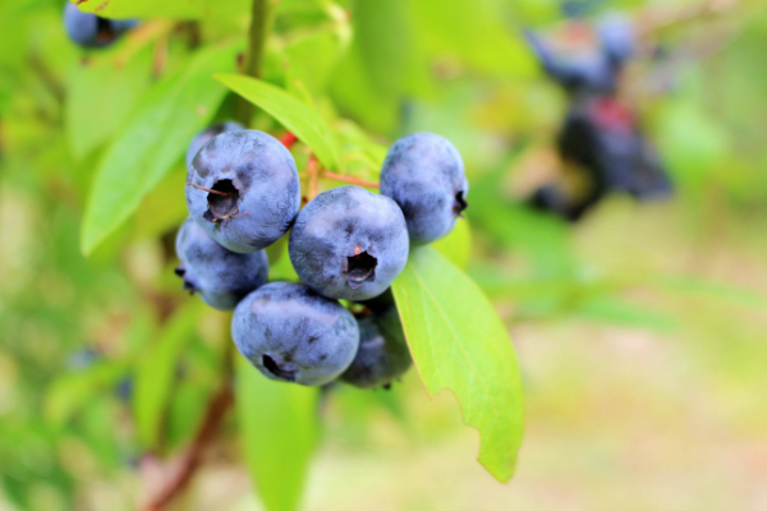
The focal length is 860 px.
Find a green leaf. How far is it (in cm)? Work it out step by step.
Location: (463, 351)
Edges: (414, 249), (511, 474)
Apparent size = sqrt((511 - 414)^2 + (474 - 249)^2) = 245 px
Physical size ≈ 3.1 cm
Depth = focal length * physical size / apparent size = 860 * 3.1 / 245 = 10.9 cm
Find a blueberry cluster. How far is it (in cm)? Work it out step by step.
Location: (317, 251)
Edges: (179, 233), (448, 233)
Apparent size = 448 - 179 = 269 px
Physical size ≈ 3.3 cm
Depth = focal length * physical size / apparent size = 860 * 3.3 / 269 = 10.6 cm
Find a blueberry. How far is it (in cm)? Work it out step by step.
Location: (294, 334)
Edges: (234, 314), (356, 351)
Apparent size = sqrt((356 - 234)^2 + (351 - 314)^2) = 127 px
Physical size ≈ 1.6 cm
Depth = focal length * physical size / apparent size = 860 * 1.6 / 127 = 10.8 cm
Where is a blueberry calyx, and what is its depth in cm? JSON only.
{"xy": [221, 201], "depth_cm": 10.2}
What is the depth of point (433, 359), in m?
0.10
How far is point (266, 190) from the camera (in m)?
0.10
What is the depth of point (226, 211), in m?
0.10
